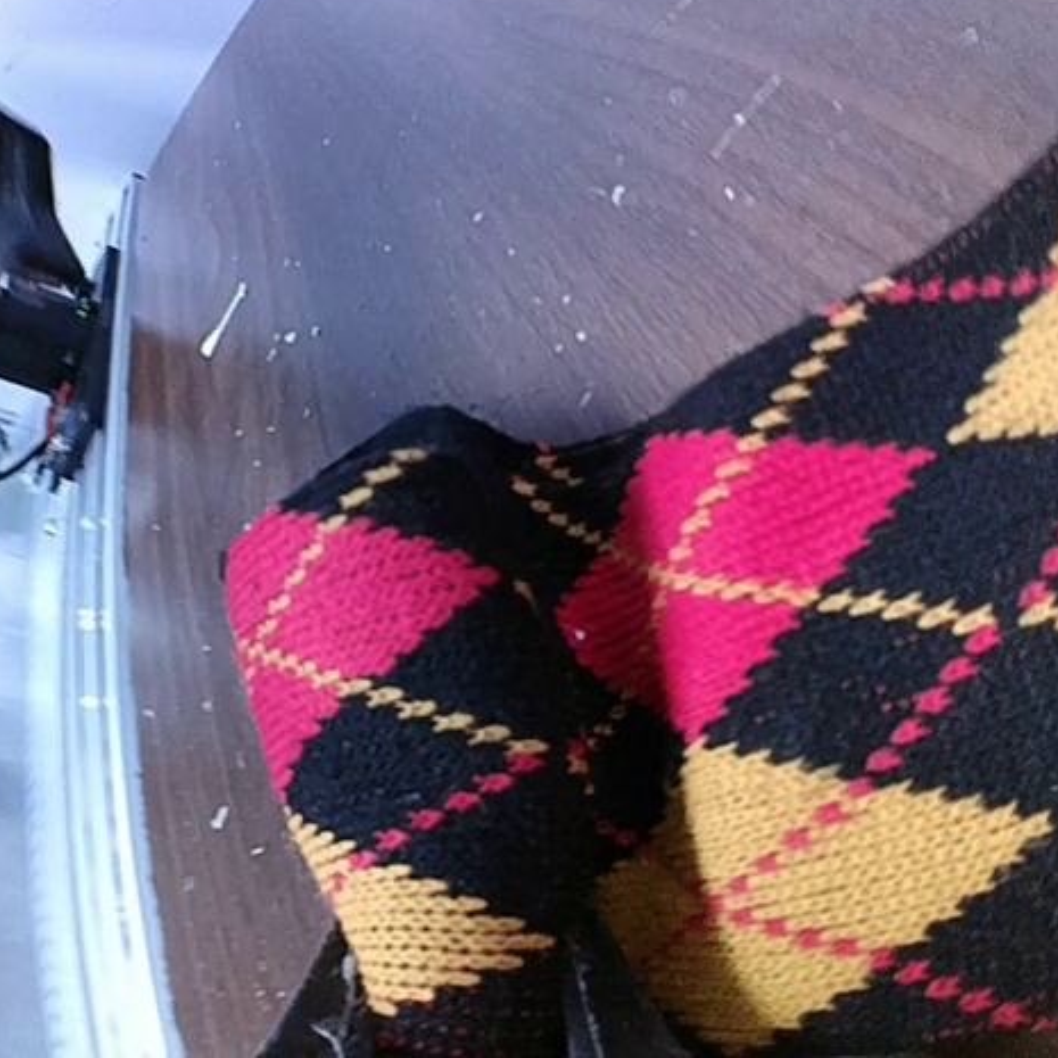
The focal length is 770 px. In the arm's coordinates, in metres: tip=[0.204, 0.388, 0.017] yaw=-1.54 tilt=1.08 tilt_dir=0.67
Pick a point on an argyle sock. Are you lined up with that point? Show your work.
Argyle sock: at (745, 649)
Where the gripper would land if lowered straight down: (540, 910)
Error right in the picture ≈ 0.041 m
Error up in the picture ≈ 0.031 m
Picture right, in the arm's axes = (cos(yaw), sin(yaw)) = (cos(-1.54), sin(-1.54)) = (0.031, -1.000)
Picture up, in the arm's axes = (-sin(yaw), cos(yaw)) = (1.000, 0.031)
Move = error right × picture right + error up × picture up = 0.041 × (0.031, -1.000) + 0.031 × (1.000, 0.031) = (0.032, -0.040) m
New position = tip + move = (0.204, 0.388) + (0.032, -0.040) = (0.236, 0.348) m
Distance to move = √(0.032² + (-0.040)²) = 0.051 m
Lined up (within 0.02 m)? 0.051 ≥ 0.02, so no
